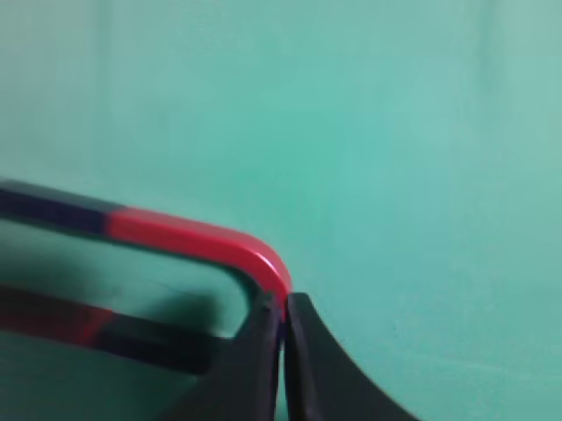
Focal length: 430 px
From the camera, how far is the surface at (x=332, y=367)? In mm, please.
78 millimetres

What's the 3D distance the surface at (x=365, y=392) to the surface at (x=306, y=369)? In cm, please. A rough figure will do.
1 centimetre

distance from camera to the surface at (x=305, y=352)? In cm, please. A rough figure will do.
8 centimetres

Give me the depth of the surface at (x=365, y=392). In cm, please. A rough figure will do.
7 centimetres

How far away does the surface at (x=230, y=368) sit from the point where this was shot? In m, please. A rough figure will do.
0.08 metres

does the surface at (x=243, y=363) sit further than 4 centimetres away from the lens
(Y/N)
Y

